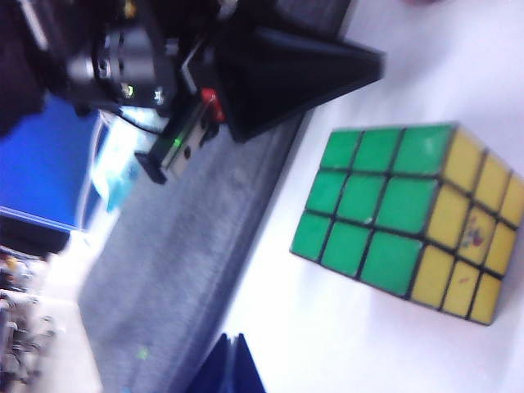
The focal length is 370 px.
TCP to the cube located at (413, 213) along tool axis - 1.4 in
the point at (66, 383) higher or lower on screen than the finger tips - Lower
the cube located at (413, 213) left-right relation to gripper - Right
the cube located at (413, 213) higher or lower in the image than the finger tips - Higher
